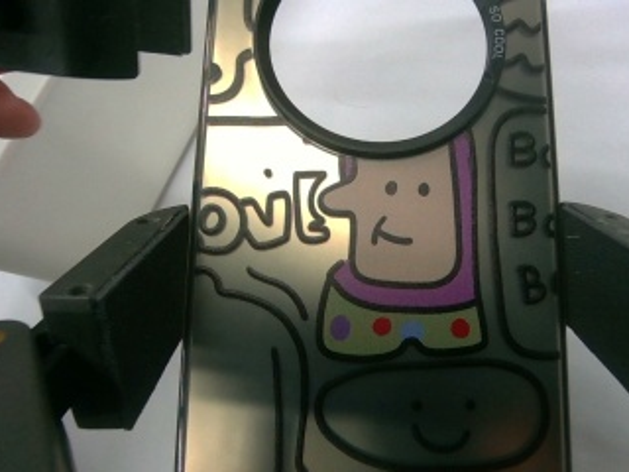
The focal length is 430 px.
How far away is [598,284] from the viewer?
7.1cm

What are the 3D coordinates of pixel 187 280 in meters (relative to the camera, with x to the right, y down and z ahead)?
(-0.024, 0.008, 0.083)

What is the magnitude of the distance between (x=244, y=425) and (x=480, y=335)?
0.05m

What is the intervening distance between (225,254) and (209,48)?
0.04m

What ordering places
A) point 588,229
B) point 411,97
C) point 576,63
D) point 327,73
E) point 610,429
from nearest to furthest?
point 588,229 → point 610,429 → point 576,63 → point 411,97 → point 327,73

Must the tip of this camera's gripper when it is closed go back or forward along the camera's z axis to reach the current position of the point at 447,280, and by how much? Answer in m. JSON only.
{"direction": "back", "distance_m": 0.033}

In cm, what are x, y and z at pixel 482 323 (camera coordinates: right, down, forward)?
(3.1, 1.6, 7.7)

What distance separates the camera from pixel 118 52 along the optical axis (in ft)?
0.27

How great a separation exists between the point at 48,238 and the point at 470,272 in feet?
0.83

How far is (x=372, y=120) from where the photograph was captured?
0.22 metres

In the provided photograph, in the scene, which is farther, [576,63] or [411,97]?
[411,97]

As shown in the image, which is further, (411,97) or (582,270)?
(411,97)

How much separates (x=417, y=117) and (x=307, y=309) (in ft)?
0.51

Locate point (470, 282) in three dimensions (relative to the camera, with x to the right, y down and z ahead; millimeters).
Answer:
(29, 9, 79)

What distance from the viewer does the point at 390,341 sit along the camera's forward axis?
78mm

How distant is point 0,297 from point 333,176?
0.41m

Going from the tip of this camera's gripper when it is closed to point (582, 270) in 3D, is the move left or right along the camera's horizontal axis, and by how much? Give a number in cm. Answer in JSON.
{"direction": "right", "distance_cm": 3.3}

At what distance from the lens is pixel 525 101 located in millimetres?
83

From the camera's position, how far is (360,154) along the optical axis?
84mm

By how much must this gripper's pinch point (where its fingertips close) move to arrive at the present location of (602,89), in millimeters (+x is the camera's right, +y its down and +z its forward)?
(96, -64, 47)

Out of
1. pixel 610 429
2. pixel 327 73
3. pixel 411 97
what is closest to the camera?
pixel 610 429

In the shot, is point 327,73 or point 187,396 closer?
point 187,396

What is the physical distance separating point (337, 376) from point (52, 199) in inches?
9.23

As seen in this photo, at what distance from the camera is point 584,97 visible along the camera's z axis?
162 millimetres

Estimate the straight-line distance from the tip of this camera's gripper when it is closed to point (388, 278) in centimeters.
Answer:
3.2

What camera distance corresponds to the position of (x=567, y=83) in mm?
168

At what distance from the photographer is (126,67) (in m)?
0.09
